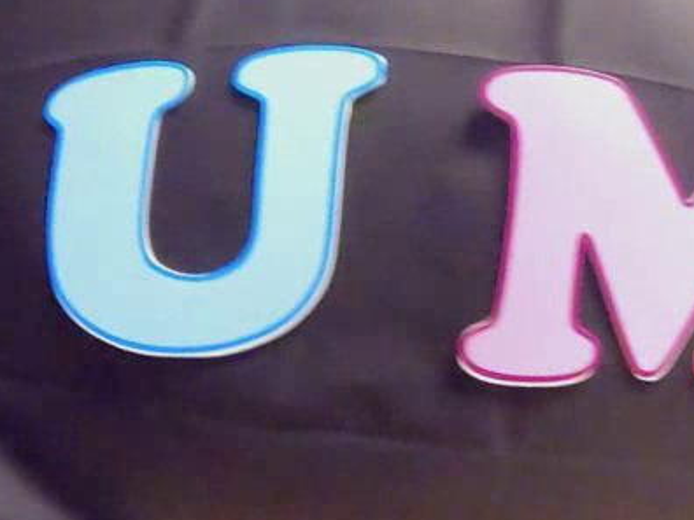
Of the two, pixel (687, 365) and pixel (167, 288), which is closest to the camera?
pixel (687, 365)

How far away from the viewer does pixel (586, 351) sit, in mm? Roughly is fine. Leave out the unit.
435

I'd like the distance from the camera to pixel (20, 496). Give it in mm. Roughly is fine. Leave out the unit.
597

